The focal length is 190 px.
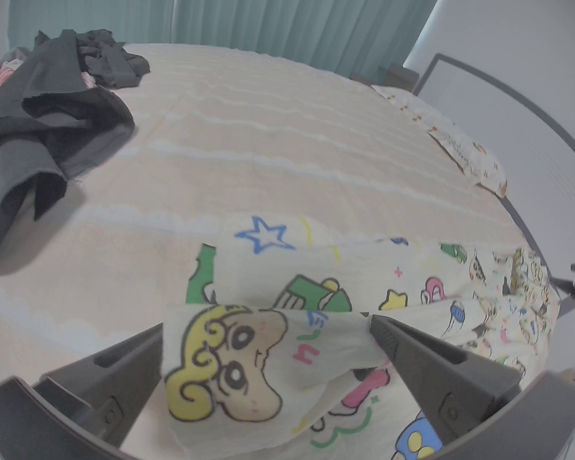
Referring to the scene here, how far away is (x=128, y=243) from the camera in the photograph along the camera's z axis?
0.303ft

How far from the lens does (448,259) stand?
0.153m

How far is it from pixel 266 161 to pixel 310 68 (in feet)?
3.263

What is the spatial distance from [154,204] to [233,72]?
1.462ft

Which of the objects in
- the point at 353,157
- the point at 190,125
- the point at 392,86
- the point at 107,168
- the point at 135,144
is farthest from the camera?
the point at 392,86

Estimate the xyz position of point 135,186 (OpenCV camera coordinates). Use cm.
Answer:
(-11.2, -3.2, 11.6)

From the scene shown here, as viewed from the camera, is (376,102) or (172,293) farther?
(376,102)

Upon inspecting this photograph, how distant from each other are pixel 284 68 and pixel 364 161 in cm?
62.9

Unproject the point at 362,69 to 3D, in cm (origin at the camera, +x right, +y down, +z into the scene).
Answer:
(61.5, -127.0, 119.5)

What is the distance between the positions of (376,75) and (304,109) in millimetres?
1578

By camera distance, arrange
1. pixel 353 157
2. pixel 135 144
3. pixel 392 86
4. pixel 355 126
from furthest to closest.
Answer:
pixel 392 86
pixel 355 126
pixel 353 157
pixel 135 144

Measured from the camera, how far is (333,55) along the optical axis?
1064mm

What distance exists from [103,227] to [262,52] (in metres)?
1.484

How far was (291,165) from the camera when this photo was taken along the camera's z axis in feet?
0.592

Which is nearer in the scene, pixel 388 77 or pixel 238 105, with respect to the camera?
pixel 238 105

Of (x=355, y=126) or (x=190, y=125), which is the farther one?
(x=355, y=126)

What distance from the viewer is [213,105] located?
222 millimetres

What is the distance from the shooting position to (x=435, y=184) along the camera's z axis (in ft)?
0.964

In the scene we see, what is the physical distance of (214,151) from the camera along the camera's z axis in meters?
0.162

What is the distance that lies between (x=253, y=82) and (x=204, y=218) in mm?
385

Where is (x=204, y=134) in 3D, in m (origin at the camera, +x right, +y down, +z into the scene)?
(-0.085, -0.099, 0.175)

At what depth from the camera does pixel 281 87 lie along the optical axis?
367 millimetres

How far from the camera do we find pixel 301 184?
16.8 centimetres
